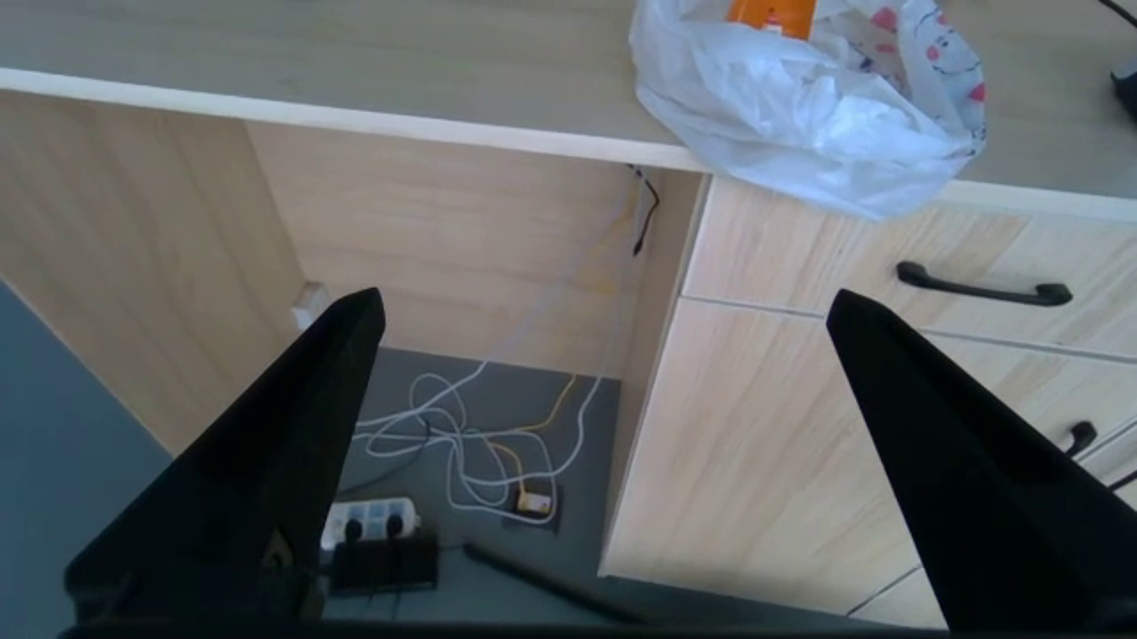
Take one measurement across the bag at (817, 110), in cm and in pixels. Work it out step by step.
True size ≈ 23.7 cm
Edge pixels: (647, 110), (985, 110)
Size in the image = 985 - 647 = 338 px
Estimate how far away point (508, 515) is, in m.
1.166
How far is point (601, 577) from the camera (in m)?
1.106
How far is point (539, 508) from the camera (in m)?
1.173
